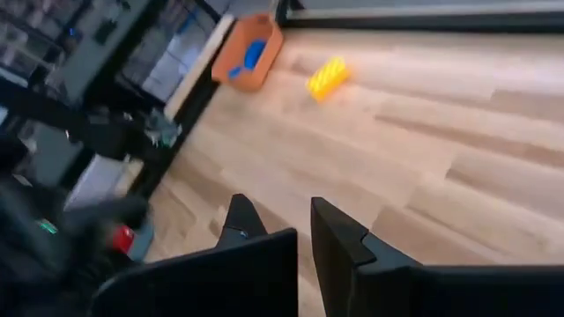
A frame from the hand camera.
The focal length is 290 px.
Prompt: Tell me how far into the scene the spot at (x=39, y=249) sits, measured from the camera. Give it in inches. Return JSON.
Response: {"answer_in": 8.1}

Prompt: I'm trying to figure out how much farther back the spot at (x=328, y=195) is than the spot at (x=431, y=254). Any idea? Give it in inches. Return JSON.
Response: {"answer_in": 3.7}

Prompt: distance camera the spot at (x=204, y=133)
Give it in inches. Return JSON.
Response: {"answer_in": 24.0}

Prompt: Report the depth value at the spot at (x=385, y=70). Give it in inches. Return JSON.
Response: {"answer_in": 16.0}

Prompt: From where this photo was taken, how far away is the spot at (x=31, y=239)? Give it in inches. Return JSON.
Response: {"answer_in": 8.3}

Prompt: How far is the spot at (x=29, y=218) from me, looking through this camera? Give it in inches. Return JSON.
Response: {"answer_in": 8.6}

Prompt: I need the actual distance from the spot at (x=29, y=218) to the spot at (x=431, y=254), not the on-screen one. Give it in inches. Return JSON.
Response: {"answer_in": 13.8}

